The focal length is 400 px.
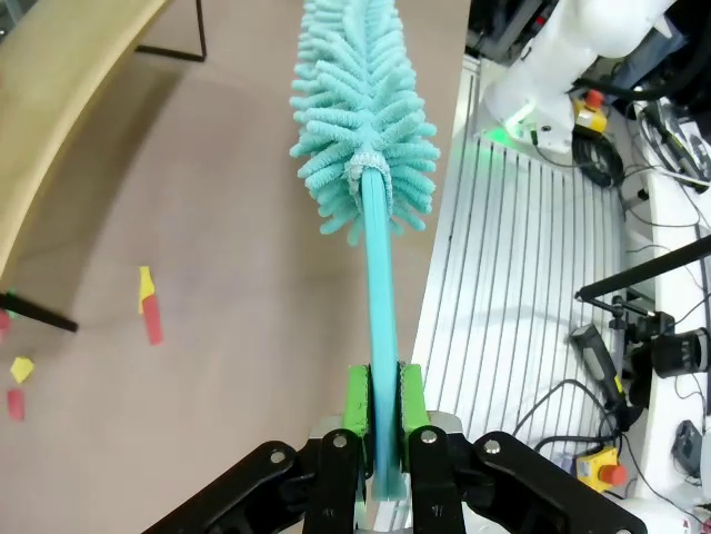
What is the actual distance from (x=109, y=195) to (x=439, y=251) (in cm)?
49.7

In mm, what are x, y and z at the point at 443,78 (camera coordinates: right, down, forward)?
(133, -308, 581)

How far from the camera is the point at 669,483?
0.527m

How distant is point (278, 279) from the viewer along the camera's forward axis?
44.2cm

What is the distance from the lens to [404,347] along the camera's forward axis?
0.455 metres

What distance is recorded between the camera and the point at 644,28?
0.399 metres

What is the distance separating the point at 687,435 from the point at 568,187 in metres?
0.571

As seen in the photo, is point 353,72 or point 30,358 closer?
point 353,72

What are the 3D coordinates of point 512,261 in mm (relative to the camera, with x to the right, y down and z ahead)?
(271, -20, 684)

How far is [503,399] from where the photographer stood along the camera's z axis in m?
0.613

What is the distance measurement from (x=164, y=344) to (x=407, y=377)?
345 millimetres

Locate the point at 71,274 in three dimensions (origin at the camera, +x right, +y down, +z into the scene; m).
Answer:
(-0.334, 0.001, 0.384)

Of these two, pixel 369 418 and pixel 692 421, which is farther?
pixel 692 421

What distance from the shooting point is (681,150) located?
0.743m

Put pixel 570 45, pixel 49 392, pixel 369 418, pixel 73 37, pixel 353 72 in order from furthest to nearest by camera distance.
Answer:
pixel 570 45
pixel 49 392
pixel 73 37
pixel 353 72
pixel 369 418

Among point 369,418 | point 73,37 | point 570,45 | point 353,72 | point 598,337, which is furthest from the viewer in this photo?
point 598,337

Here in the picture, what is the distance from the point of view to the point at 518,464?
0.296 ft

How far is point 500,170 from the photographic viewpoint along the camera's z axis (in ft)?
2.401

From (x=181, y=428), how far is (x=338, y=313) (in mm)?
215

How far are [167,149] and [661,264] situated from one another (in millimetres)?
644

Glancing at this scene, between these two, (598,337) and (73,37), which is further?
(598,337)

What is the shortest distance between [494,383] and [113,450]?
554mm

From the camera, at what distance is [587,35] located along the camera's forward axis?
1.534 feet
